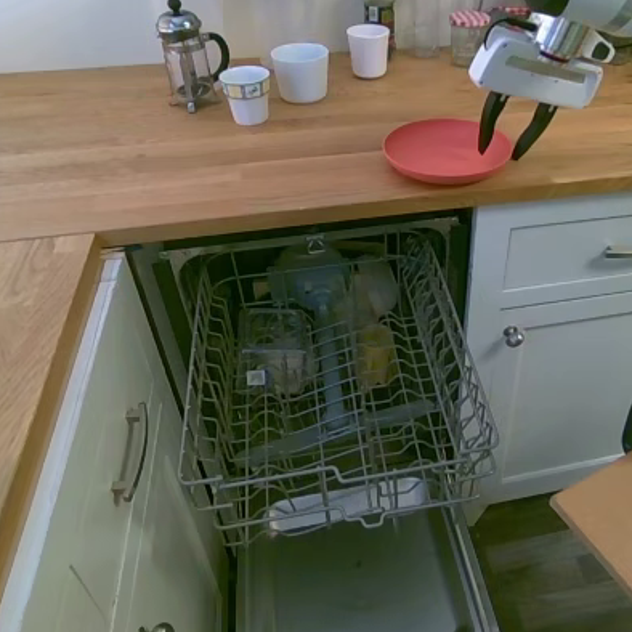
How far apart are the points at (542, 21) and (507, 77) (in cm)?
8.2
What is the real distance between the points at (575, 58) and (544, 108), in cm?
8.3
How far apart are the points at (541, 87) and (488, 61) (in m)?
0.100
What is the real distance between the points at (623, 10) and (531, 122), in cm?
25.1
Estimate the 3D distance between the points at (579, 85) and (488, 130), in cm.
14.5
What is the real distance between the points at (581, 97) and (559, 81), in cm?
5.3
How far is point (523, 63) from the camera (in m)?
0.853
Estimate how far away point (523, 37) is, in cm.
83.9
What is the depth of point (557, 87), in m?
0.895
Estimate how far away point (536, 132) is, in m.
0.944
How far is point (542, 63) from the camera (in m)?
0.864
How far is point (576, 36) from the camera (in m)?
0.819
